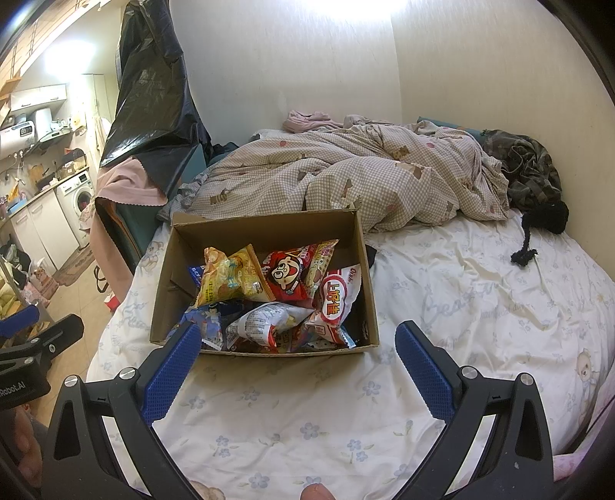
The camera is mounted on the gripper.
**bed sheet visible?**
yes

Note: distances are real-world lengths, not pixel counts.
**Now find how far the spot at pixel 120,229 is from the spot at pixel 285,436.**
0.642 m

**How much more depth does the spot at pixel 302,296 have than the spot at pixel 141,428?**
0.248 m

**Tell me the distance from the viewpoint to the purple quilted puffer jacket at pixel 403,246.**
can't see any purple quilted puffer jacket

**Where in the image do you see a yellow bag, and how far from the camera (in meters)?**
231,281, 0.272 m

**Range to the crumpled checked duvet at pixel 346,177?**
0.529 m

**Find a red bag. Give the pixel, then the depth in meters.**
286,275, 0.303 m

